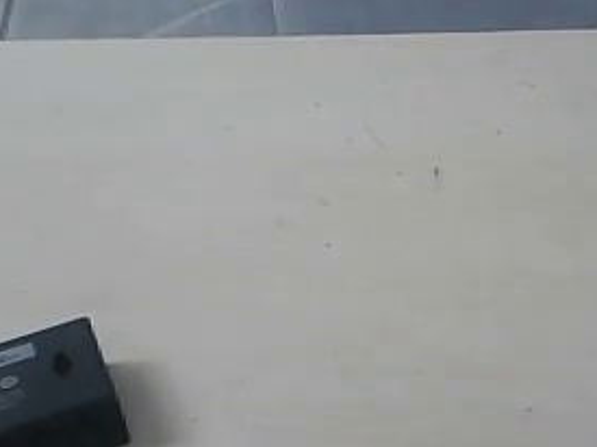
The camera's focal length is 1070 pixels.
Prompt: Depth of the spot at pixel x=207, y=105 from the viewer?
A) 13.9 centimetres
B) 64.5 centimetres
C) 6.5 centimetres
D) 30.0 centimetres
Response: B

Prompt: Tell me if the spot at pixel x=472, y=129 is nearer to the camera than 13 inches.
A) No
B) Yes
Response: A

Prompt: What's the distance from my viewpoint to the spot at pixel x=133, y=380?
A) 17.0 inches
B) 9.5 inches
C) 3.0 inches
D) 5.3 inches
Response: A

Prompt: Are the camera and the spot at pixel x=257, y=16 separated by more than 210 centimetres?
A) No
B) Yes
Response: A

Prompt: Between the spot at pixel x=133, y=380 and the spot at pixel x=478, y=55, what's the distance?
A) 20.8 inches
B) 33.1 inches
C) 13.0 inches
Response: C

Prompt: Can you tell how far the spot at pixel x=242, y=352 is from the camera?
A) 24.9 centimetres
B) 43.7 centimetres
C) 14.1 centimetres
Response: B

